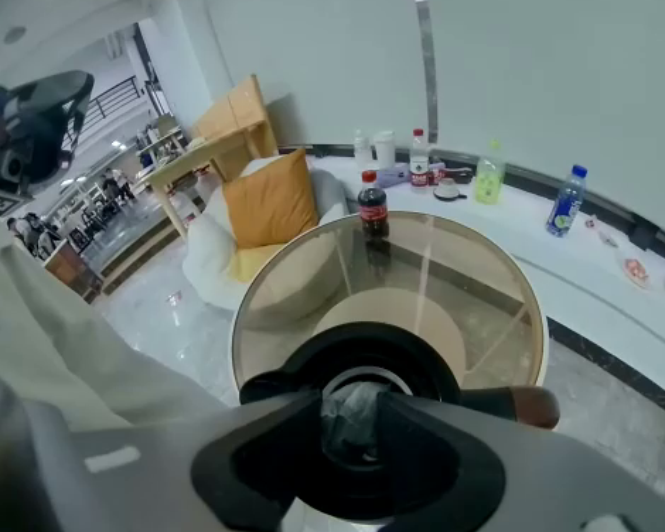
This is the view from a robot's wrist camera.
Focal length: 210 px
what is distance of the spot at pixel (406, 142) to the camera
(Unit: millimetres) 825 millimetres.
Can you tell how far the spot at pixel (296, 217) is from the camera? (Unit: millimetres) 897 millimetres.
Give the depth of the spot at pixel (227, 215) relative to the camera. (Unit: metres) 1.082 metres.
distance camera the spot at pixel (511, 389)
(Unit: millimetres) 70 millimetres.
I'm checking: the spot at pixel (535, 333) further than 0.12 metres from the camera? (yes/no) Yes.
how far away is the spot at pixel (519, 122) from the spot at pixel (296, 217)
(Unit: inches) 34.3 inches.
